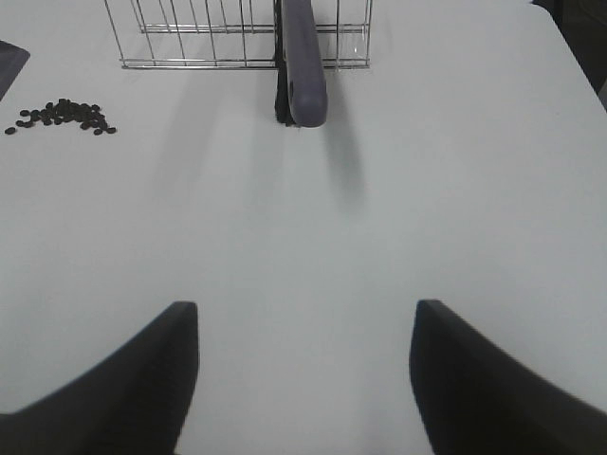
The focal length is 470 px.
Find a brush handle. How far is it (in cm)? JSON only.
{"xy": [308, 103], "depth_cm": 33.8}
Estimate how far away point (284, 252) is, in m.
0.412
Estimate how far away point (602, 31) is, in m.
1.912
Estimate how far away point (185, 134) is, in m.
0.507
